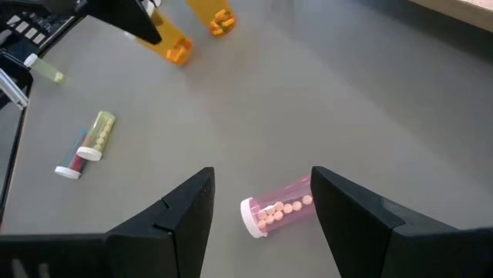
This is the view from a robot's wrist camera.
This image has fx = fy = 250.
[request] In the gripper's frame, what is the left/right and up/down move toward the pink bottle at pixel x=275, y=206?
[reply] 0.4 inches right, 1.9 inches down
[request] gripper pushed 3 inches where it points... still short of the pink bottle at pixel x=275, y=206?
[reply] no
